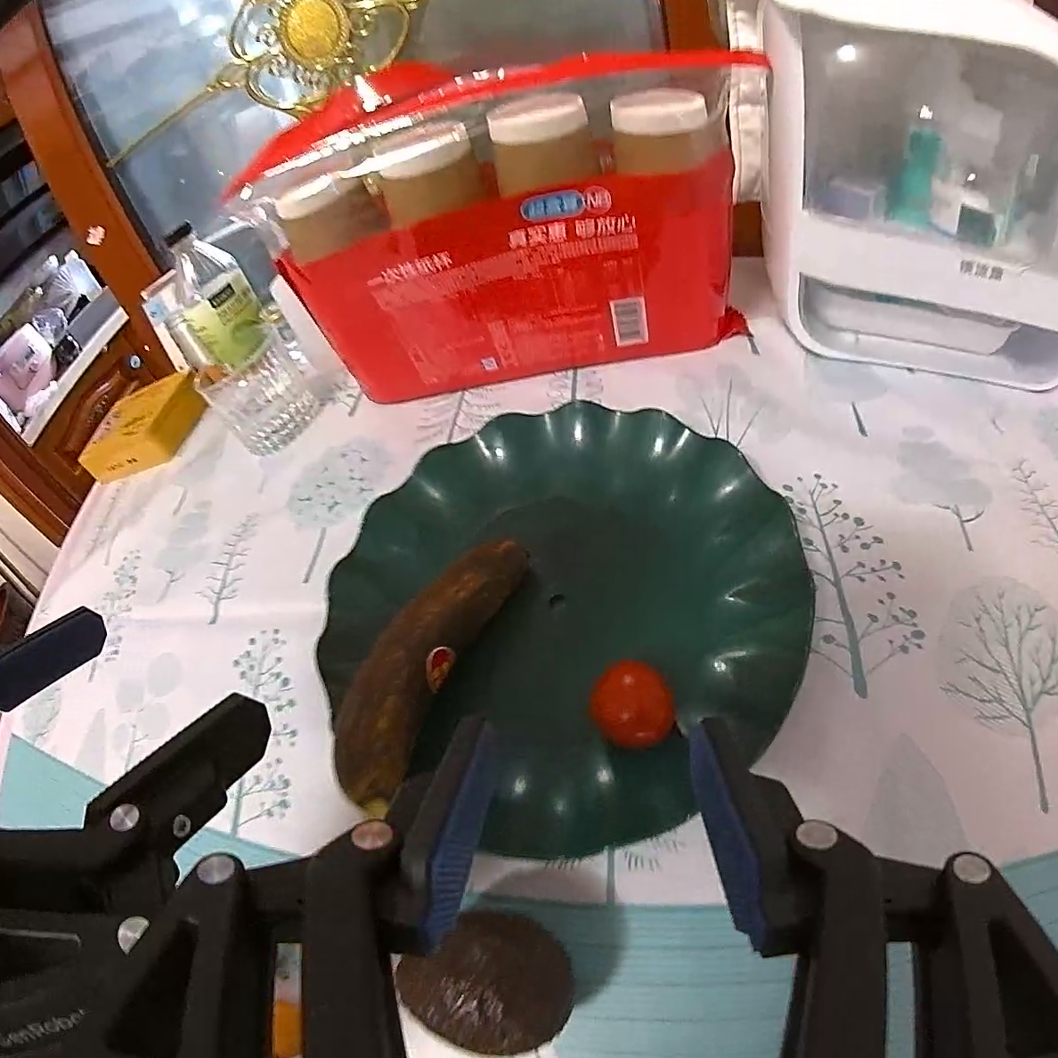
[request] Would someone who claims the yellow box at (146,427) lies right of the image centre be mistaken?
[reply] yes
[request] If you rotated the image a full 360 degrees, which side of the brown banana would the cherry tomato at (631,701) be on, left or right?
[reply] right
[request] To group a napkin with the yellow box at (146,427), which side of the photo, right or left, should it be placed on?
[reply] left
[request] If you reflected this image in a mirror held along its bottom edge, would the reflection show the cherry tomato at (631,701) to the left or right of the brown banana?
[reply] right
